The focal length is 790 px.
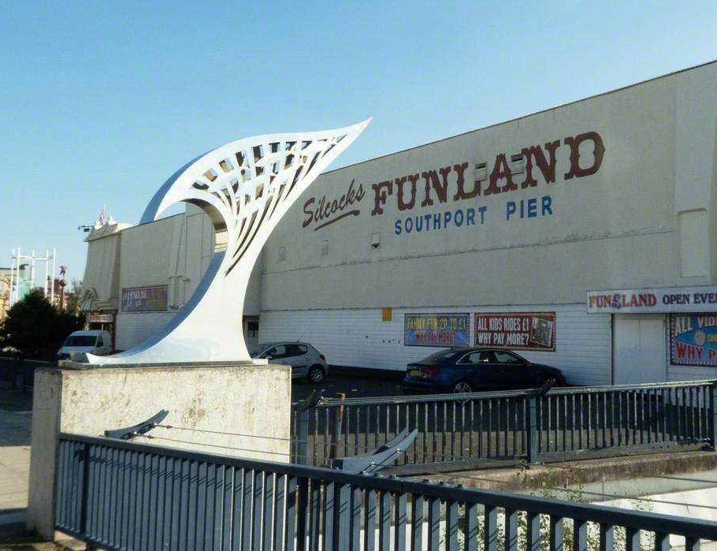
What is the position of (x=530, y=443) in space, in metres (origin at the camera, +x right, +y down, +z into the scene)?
(2.11, 2.05, 9.56)

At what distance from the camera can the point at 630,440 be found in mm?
10537

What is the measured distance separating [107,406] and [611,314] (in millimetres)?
16947

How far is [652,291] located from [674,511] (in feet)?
34.6

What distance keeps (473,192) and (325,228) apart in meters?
9.03

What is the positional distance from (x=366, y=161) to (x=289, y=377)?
23095 mm

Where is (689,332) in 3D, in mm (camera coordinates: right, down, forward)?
(8151, 1400, 19275)

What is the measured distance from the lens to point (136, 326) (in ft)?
155

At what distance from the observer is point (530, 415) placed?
31.2 feet

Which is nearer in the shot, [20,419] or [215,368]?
[215,368]

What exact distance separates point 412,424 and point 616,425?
109 inches

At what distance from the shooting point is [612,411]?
10.3 meters

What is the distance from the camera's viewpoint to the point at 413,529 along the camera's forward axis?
3.93 m

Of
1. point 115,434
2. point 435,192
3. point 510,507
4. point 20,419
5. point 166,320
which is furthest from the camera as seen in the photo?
point 166,320

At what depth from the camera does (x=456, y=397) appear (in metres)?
9.20

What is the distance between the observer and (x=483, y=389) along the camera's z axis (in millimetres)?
20107

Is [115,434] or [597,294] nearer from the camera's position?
[115,434]

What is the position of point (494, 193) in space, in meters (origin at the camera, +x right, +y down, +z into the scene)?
(4.35, -2.62, 25.16)

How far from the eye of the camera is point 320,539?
4.63m

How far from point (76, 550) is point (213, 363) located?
2183 millimetres

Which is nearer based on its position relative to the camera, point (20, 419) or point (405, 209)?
point (20, 419)

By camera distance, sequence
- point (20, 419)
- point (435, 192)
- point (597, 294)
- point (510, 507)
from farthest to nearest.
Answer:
point (435, 192) > point (597, 294) > point (20, 419) > point (510, 507)

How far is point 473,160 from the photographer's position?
25942 mm
